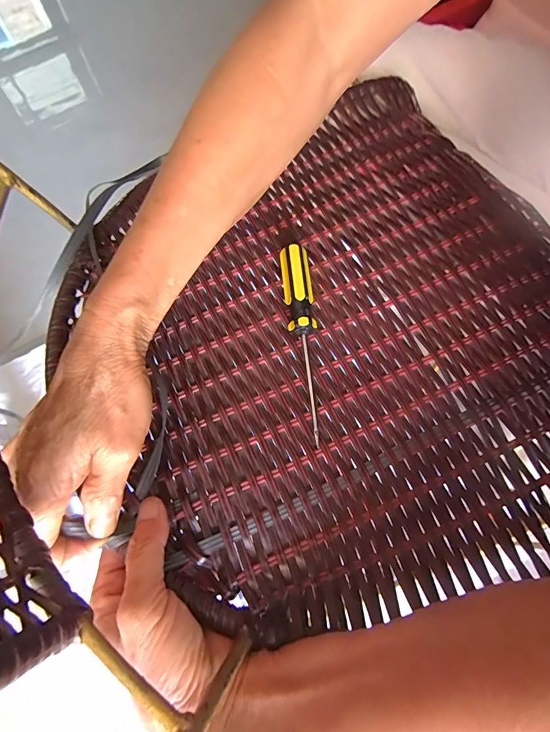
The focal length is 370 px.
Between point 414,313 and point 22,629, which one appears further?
point 414,313

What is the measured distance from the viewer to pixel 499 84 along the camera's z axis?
0.37 meters

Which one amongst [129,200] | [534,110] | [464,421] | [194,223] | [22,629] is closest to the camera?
[22,629]

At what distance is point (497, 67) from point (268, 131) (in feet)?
1.03

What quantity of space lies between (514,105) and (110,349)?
0.45 meters

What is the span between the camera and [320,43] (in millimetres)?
207

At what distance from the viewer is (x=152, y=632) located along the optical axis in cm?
16.3

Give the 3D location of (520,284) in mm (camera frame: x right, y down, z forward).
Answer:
(179, -60, 272)

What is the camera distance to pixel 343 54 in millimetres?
215

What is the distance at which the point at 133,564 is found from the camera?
18.3cm

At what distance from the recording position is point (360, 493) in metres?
0.22

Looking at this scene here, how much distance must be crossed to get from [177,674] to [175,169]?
240mm

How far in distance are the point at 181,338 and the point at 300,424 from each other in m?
0.10

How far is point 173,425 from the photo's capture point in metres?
0.24

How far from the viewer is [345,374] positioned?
0.829 feet

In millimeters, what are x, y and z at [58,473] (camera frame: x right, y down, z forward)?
(-98, 49, 169)

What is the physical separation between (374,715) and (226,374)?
18.6 centimetres

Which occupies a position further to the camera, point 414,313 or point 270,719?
point 414,313

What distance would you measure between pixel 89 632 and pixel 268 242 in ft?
0.85

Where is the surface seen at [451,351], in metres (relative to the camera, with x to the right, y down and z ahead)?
(0.120, -0.010, 0.253)

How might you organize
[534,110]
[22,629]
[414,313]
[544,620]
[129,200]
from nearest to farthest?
[22,629]
[544,620]
[414,313]
[129,200]
[534,110]

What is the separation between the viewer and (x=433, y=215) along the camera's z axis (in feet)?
0.98

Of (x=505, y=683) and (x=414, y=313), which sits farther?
(x=414, y=313)
